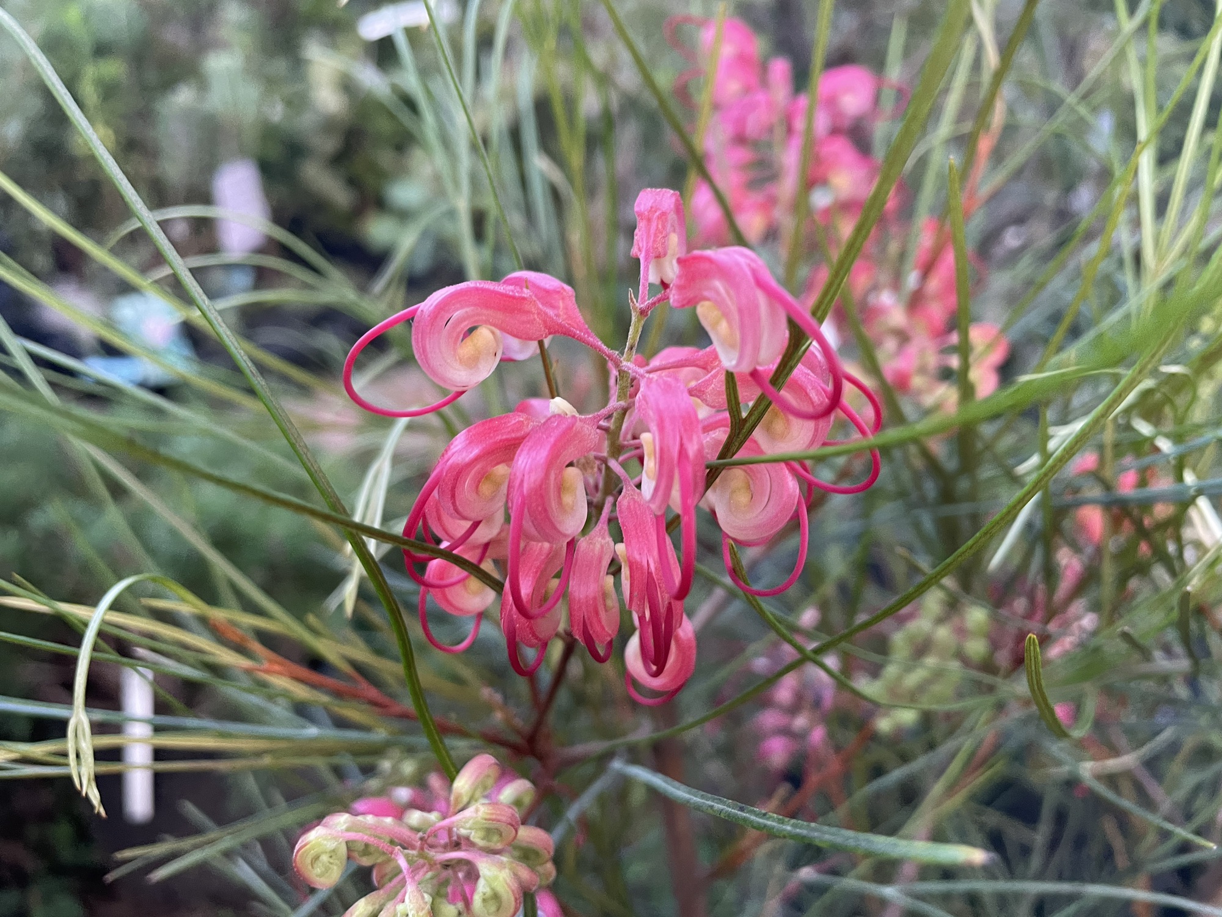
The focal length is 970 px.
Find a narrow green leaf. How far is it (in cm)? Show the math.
Position in the image: (805, 828)
Opposite edges: (611, 765), (988, 861)
Size in pixels = √((988 - 611)² + (861 - 765)²) = 389 px
Actual size ≈ 3.4 cm
Distance = focal length · actual size / size in pixels = 970 · 3.4 / 389 = 8.5 cm
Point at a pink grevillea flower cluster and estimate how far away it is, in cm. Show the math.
Position in the image: (616, 452)
Opposite edges: (425, 628), (788, 294)
Size in pixels = √((788 - 425)² + (628 - 294)²) = 493 px
Actual size ≈ 5.1 cm
Distance = focal length · actual size / size in pixels = 970 · 5.1 / 493 = 10.0 cm
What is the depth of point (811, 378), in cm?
9.4
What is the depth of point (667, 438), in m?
0.087
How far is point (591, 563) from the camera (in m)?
0.102
